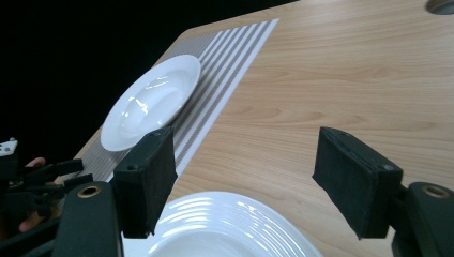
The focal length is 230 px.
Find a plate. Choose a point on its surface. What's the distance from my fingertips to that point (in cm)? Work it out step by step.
Where the fingertips would meet: at (244, 146), depth ≈ 11.2 cm
Plate: at (149, 104), depth ≈ 44.4 cm
Forward = object depth − fingertip depth = 44.4 − 11.2 = 33.2 cm
Right of the fingertips ≈ -15.5 cm
Down from the fingertips ≈ -5.5 cm
Distance = √(forward² + right² + down²) = √(33.2² + (-15.5)² + (-5.5)²) = 37.1 cm
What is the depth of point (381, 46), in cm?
24.4
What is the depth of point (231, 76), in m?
0.364
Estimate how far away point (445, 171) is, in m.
0.155
